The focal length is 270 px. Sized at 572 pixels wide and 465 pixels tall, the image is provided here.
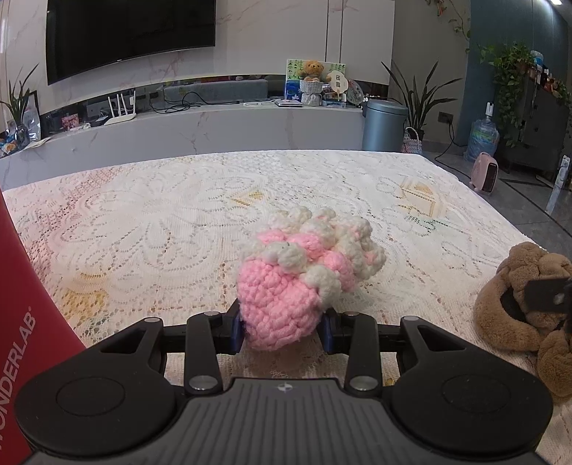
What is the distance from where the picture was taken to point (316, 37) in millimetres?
1434

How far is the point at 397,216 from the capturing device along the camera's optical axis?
0.885 feet

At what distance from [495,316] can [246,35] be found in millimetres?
1811

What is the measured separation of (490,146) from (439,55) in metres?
0.864

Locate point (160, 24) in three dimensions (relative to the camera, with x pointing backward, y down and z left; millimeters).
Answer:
(-1128, -1223, 728)

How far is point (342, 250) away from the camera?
0.131 meters

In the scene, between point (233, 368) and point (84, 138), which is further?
point (84, 138)

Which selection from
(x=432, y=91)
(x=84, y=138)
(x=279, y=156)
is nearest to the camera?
(x=279, y=156)

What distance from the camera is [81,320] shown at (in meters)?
0.146

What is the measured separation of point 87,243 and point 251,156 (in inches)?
10.66

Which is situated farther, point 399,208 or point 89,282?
point 399,208

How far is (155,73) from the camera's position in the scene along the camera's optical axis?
138.5 centimetres

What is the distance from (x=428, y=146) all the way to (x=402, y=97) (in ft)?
1.609

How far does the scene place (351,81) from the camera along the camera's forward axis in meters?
1.621

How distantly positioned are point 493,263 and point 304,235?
8.28 inches

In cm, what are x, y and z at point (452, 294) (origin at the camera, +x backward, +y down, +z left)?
(-17.8, 4.7, -12.8)

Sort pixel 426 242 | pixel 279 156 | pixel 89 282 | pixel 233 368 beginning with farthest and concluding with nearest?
pixel 279 156 → pixel 426 242 → pixel 89 282 → pixel 233 368

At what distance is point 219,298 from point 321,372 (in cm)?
8.3

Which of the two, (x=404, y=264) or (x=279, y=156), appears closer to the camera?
(x=404, y=264)

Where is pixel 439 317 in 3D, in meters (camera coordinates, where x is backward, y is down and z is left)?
(-0.160, 0.057, -0.105)

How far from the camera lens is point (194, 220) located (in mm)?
252

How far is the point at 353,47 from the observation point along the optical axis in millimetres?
1494

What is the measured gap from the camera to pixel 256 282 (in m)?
0.115
